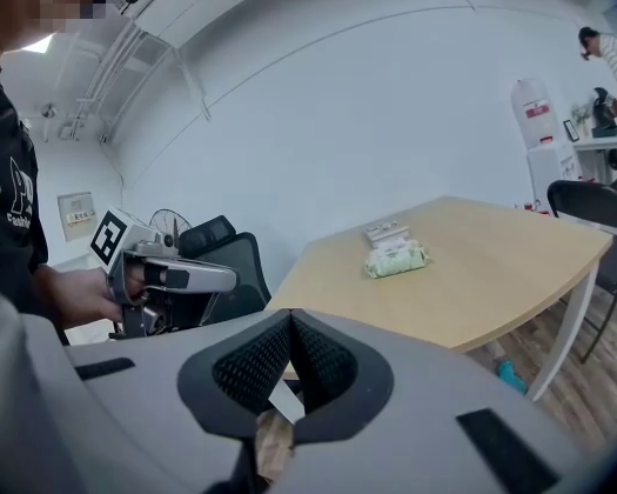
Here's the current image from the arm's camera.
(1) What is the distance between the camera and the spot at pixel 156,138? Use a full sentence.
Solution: In this image, the depth of the spot at pixel 156,138 is roughly 131.2 cm.
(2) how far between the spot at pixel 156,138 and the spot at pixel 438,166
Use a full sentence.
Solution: A straight line from the spot at pixel 156,138 to the spot at pixel 438,166 would be 263.5 cm long.
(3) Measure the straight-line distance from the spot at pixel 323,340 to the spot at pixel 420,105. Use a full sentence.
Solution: Taking depth into account, the spot at pixel 323,340 and the spot at pixel 420,105 are 143.5 cm apart.
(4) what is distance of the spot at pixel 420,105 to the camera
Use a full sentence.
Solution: The depth of the spot at pixel 420,105 is 85.2 cm.
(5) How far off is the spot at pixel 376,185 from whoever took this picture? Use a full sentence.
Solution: Seen from the camera, the spot at pixel 376,185 lies at a depth of 108.9 cm.
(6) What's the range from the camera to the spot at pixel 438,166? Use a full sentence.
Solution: The z-distance from the camera to the spot at pixel 438,166 is 95.8 cm.
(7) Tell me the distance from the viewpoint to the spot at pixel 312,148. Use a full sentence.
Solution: The spot at pixel 312,148 has a depth from the camera of 109.7 cm.
